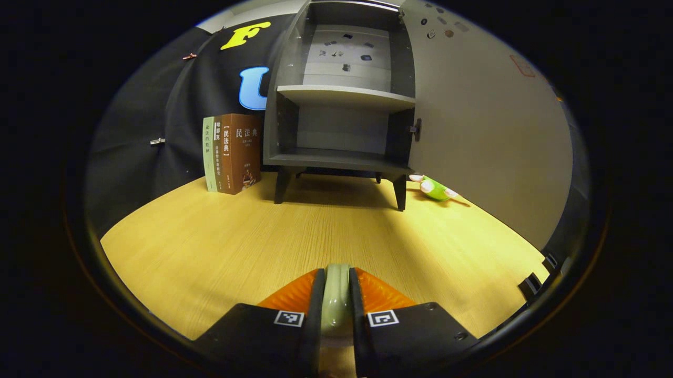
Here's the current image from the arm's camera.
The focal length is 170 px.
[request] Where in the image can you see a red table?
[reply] I don't see a red table.
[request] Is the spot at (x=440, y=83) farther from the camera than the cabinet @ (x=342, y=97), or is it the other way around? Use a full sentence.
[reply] In this photo, of the spot at (x=440, y=83) and the cabinet @ (x=342, y=97), the more distant one is the cabinet @ (x=342, y=97).
